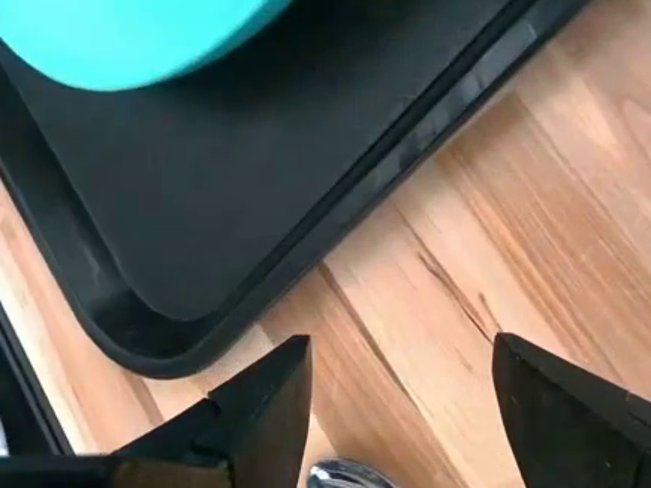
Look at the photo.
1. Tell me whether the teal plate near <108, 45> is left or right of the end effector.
Left.
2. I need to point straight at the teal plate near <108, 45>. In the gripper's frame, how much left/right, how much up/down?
Left: 0.113 metres, then up: 0.072 metres.
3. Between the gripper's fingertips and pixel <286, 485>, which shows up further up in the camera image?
The gripper's fingertips.
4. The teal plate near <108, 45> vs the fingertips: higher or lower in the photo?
Higher.
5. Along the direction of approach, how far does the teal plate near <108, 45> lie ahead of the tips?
Roughly 0.117 metres.
